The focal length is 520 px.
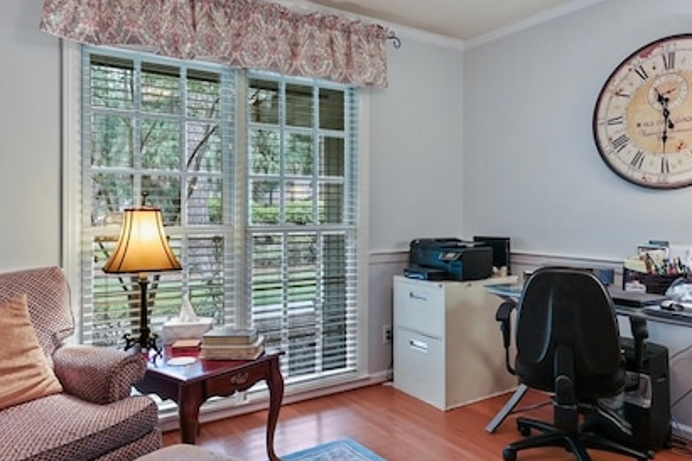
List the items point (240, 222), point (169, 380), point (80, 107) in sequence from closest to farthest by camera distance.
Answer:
point (169, 380), point (80, 107), point (240, 222)

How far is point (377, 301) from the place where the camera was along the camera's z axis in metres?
3.57

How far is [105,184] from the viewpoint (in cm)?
261

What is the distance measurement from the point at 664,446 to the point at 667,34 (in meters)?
2.11

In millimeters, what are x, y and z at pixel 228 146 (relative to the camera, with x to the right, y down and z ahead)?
(-674, -487, 2960)

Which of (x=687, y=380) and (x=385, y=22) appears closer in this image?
(x=687, y=380)

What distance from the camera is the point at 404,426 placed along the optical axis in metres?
2.90

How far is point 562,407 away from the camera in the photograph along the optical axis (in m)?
2.25

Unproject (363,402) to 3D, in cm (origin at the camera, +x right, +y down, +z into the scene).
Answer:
(10, 104, 324)

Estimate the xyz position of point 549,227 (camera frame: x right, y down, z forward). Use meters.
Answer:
(1.31, -0.03, 3.40)

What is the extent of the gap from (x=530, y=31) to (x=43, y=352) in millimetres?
3323

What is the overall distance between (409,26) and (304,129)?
1.09m

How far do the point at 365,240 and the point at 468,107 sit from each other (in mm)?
1337

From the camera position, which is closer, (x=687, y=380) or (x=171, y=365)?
(x=171, y=365)

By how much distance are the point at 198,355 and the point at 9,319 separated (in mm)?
733

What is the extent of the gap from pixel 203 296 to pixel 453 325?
147 cm

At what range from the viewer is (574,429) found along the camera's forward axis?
2.27 meters

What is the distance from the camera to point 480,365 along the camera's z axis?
3327mm

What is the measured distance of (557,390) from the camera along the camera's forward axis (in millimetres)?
2252

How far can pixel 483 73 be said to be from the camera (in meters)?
3.77

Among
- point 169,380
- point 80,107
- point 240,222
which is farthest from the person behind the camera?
point 240,222

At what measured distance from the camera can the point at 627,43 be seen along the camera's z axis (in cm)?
295

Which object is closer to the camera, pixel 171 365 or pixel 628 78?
pixel 171 365
